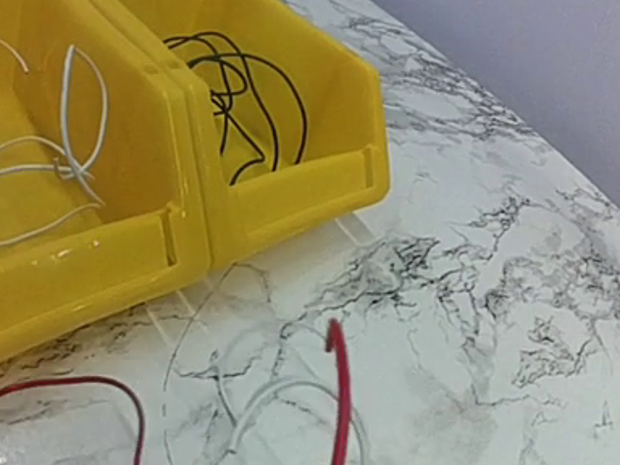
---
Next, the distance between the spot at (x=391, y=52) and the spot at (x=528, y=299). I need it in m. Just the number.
0.320
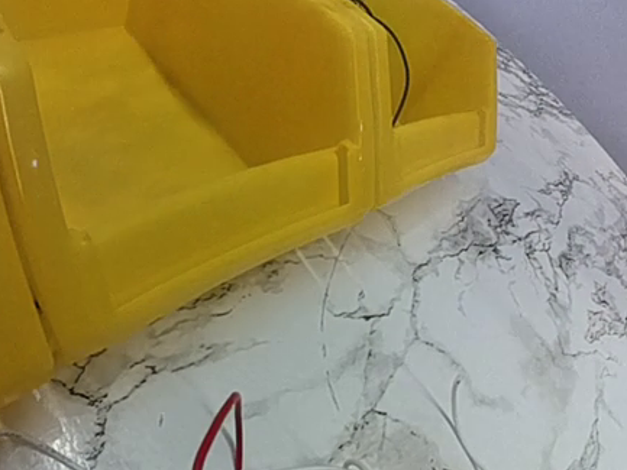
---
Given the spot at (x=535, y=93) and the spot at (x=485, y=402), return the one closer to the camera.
spot at (x=485, y=402)
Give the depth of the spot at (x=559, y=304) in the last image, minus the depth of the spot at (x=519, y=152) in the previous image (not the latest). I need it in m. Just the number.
-0.227
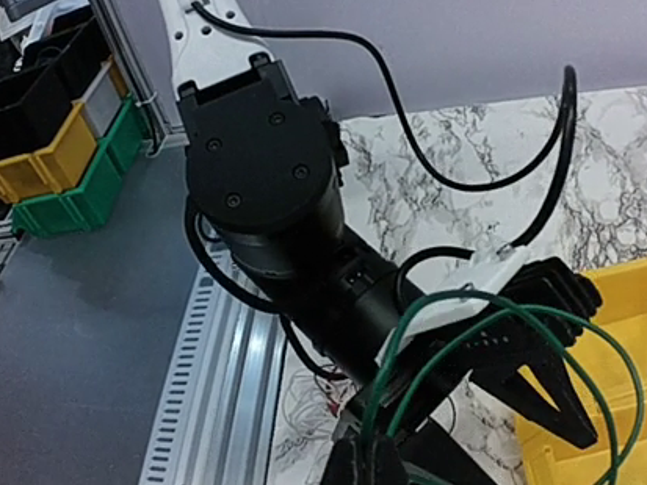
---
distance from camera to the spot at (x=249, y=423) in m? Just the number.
0.491
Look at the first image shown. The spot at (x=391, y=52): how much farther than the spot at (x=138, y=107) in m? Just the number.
0.353
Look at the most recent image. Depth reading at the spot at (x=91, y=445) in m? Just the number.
0.508
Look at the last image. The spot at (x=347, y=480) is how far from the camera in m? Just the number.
0.080
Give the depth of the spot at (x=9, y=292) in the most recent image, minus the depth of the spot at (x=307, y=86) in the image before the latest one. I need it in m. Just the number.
0.551
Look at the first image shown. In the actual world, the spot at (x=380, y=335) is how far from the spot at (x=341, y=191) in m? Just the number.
0.069
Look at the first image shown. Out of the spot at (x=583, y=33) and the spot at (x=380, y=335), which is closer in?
spot at (x=380, y=335)
